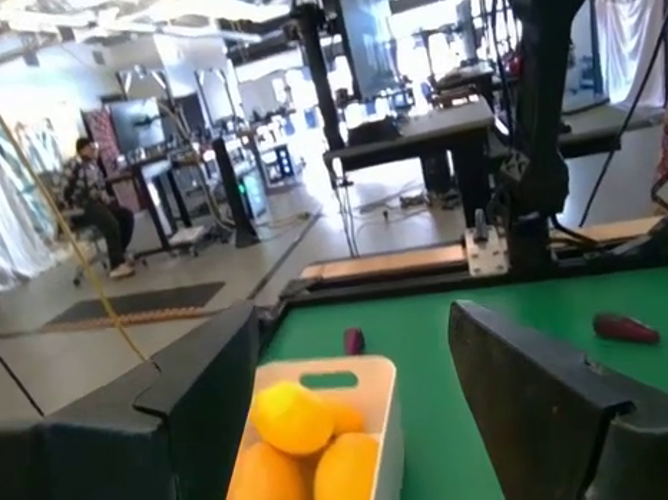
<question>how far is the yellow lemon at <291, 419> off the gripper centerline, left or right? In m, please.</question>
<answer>0.029 metres left</answer>
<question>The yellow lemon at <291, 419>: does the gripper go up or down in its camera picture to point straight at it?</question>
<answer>down</answer>
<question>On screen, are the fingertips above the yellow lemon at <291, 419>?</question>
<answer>yes</answer>
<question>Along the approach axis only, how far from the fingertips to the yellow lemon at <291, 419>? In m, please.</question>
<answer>0.187 metres</answer>
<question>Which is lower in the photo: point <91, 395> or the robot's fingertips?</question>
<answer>point <91, 395></answer>
